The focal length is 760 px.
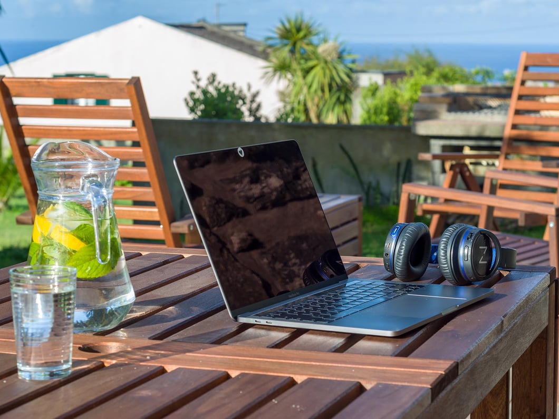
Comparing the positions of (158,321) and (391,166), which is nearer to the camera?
(158,321)

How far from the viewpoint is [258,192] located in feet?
4.27

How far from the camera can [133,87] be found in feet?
8.75

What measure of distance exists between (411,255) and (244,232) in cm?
32

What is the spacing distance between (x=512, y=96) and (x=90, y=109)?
8.94 feet

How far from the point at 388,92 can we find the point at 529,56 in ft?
28.7

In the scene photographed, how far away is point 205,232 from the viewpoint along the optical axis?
3.89ft

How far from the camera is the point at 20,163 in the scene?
2.97 m

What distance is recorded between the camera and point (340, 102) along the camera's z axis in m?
17.5

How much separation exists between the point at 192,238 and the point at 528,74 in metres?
2.51

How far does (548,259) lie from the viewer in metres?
2.87

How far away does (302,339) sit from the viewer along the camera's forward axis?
1039 millimetres

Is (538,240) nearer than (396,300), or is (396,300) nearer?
(396,300)

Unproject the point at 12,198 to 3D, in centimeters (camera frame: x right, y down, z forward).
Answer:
(-342, -14, 973)

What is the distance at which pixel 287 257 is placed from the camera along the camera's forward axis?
129cm

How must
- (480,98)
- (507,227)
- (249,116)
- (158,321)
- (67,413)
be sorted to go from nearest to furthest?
(67,413), (158,321), (507,227), (480,98), (249,116)

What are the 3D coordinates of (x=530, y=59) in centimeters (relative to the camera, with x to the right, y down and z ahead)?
(152, -91, 457)

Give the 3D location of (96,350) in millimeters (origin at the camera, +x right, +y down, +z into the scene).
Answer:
(-243, 188, 1008)

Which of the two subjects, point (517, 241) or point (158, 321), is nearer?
point (158, 321)

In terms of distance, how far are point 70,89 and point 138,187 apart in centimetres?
46

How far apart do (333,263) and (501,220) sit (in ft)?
17.0

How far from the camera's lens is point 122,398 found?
84 centimetres

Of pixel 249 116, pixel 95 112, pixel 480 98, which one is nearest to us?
pixel 95 112
